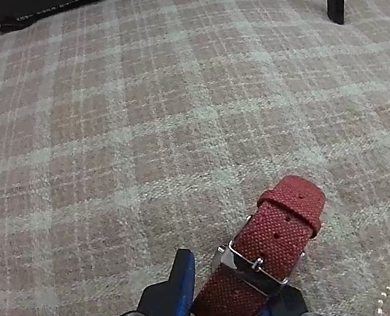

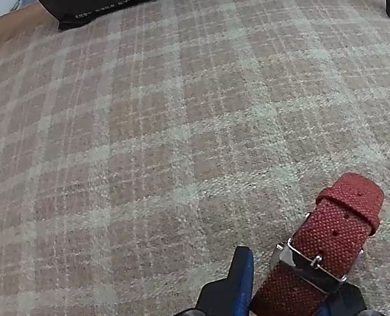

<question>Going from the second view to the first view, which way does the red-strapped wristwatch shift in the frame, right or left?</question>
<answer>left</answer>
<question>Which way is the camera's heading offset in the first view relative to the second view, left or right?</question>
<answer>right</answer>
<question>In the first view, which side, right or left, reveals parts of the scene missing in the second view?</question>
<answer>right</answer>
